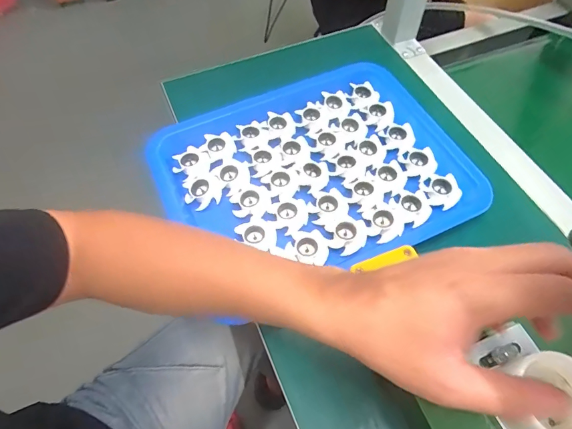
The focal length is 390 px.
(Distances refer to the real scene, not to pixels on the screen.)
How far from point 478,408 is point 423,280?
0.219 feet

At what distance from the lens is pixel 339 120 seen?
505mm

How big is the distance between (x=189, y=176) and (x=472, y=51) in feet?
1.885

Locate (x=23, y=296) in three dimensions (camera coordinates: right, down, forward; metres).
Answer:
(-0.175, 0.055, 0.258)

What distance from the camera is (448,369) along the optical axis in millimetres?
199

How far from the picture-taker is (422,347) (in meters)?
0.204

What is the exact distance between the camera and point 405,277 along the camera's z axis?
22.0 cm

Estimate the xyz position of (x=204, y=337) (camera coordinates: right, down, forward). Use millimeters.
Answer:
(-117, 176, 553)

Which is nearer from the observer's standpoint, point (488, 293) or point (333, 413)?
point (488, 293)

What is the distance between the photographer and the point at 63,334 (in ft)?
1.778

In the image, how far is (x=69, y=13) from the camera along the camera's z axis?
1.912 metres

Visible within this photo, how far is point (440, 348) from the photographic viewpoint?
20.2cm

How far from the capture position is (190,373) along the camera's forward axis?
1.718ft

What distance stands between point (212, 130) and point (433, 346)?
14.78 inches

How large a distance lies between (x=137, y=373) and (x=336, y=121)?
1.387ft

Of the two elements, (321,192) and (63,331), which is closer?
(321,192)

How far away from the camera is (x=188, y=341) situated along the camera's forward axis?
548 millimetres

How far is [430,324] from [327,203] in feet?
0.805

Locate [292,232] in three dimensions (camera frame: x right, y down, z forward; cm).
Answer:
(0.7, 1.9, 42.1)

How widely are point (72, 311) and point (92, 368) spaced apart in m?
0.094

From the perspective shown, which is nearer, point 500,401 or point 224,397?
point 500,401

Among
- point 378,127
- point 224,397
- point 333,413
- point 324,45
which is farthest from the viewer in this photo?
point 324,45

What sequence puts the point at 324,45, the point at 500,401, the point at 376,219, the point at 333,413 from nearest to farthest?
the point at 500,401 → the point at 333,413 → the point at 376,219 → the point at 324,45
